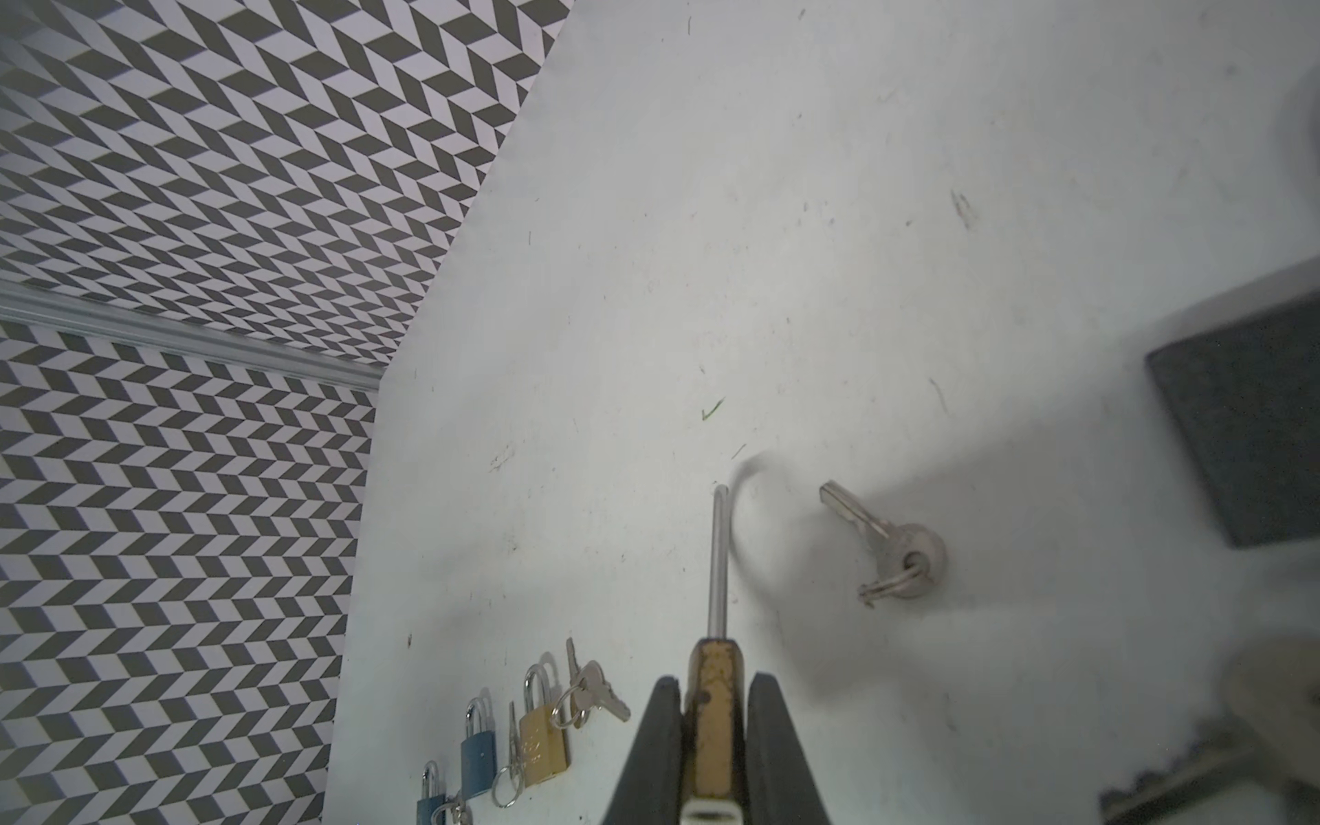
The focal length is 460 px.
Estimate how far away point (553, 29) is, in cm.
36.1
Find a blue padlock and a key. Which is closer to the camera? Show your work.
Blue padlock: pixel (478, 746), depth ~ 23.4 cm
Key: pixel (598, 689), depth ~ 17.7 cm
Comparison: 17.7 < 23.4
Closer: key
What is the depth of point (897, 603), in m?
0.100
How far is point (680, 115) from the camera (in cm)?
19.1
